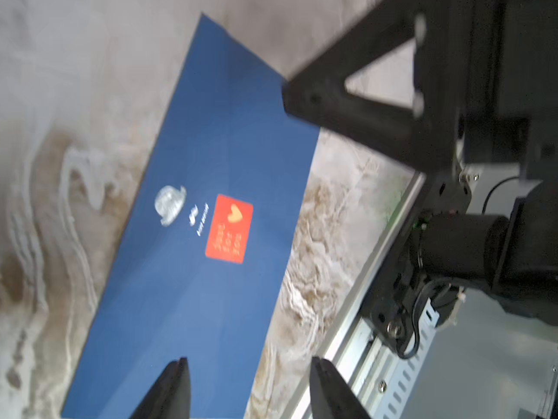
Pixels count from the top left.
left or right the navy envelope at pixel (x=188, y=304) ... left
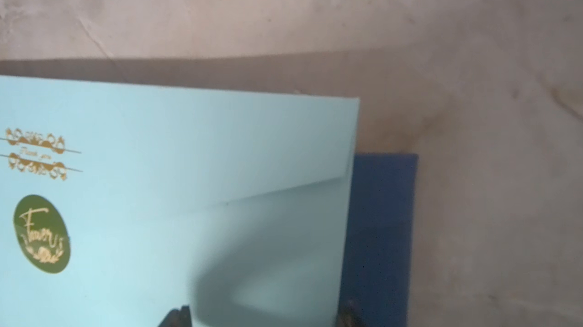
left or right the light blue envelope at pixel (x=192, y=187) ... left
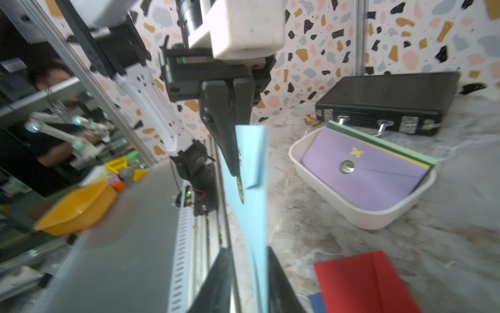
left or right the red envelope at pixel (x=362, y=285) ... right
